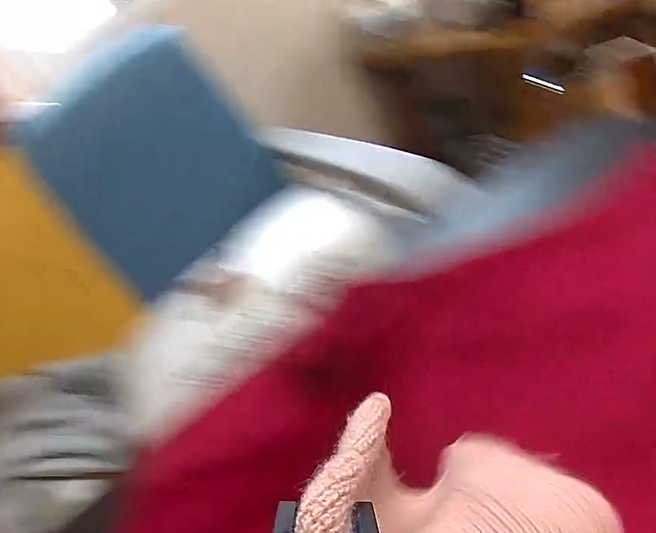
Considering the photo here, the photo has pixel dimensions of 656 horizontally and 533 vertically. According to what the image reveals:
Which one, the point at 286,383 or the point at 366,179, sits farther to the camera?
the point at 366,179

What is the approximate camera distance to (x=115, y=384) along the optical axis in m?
0.782

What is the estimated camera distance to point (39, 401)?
2.326 ft

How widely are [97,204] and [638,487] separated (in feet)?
2.926

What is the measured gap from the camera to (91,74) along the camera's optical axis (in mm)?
802

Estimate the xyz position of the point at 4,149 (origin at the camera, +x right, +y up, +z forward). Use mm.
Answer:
(-640, 285, 780)

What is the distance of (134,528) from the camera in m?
0.291

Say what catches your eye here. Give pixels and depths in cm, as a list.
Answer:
- red garment [627, 354]: 21.2 cm
- ribbed pink cuff [520, 529]: 10.4 cm

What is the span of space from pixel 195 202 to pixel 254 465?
671mm

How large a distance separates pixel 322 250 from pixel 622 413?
499mm

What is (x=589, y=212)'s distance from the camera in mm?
303

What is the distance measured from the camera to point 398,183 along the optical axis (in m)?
0.556

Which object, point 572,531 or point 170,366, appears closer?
point 572,531

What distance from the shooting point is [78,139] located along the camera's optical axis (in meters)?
0.788

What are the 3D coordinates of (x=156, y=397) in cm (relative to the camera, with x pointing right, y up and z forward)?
(-24.8, -18.0, 62.8)

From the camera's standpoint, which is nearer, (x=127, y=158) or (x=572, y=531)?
(x=572, y=531)

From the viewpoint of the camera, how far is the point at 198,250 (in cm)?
88.3

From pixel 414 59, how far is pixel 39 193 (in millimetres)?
804
